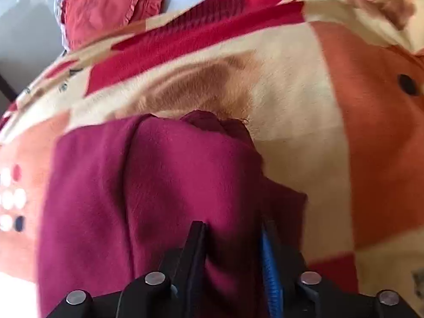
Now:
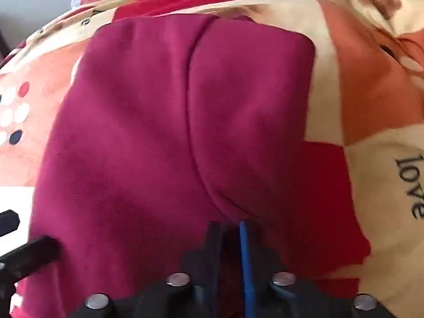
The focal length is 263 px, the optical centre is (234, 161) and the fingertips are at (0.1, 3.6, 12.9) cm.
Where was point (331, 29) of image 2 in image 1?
[333, 76]
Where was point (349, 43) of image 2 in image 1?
[357, 98]
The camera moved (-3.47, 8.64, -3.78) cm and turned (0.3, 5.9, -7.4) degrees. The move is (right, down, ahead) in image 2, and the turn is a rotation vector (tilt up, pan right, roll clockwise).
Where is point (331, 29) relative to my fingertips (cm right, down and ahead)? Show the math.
Same point in image 1: (333, 76)
Lens distortion: too large to triangulate
Depth by eye ≈ 24.2 cm
Right of the camera ≈ 10.4 cm
Down from the camera ≈ -14.2 cm
From the fingertips = (right, down, depth) − fingertips = (10.4, -14.2, 24.2) − (0.1, 3.6, 12.9) = (10.3, -17.8, 11.3) cm
Between the fingers? no
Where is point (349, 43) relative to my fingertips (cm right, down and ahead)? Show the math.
Same point in image 1: (357, 98)
Lens distortion: too large to triangulate
Depth by eye ≈ 23.1 cm
Right of the camera ≈ 11.8 cm
Down from the camera ≈ -12.1 cm
From the fingertips = (right, down, depth) − fingertips = (11.8, -12.1, 23.1) − (0.1, 3.6, 12.9) = (11.7, -15.7, 10.2) cm
Between the fingers? no
